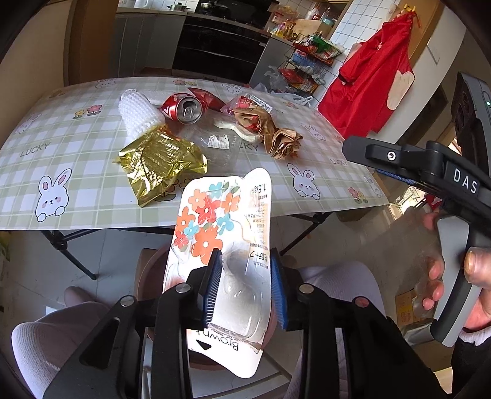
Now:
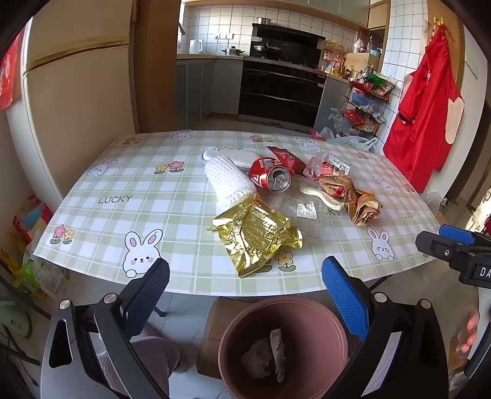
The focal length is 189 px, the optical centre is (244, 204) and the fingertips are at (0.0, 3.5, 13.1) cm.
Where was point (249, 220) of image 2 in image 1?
[152, 147]
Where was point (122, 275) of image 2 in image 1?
[34, 220]
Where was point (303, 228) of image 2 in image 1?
[211, 157]
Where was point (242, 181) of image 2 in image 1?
[151, 113]
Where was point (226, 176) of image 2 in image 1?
[136, 110]
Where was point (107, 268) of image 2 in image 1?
[23, 218]
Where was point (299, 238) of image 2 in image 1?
[204, 163]
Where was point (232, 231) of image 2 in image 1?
[134, 159]
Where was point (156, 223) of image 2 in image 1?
[67, 163]
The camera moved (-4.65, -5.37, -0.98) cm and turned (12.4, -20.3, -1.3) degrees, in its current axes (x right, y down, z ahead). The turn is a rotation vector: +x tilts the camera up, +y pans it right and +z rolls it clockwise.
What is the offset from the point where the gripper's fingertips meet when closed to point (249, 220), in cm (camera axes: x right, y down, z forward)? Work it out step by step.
In image 1: (152, 147)
Lens distortion: too large to triangulate
Estimated depth ≈ 30.1 cm
Right of the camera ≈ 0.9 cm
Down from the camera ≈ 2.7 cm
From the fingertips = (right, down, depth) − fingertips = (0.9, 2.7, 30.1) − (0.0, 3.5, 13.1) = (0.9, -0.8, 17.0) cm
Between the fingers? no
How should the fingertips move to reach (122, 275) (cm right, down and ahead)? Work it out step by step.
In image 1: (34, 220)
Lens distortion: too large to triangulate
Estimated depth ≈ 23.7 cm
Right of the camera ≈ -19.1 cm
Down from the camera ≈ 11.2 cm
From the fingertips = (right, down, depth) − fingertips = (-19.1, 11.2, 23.7) − (0.0, 3.5, 13.1) = (-19.1, 7.7, 10.6) cm
Between the fingers? no
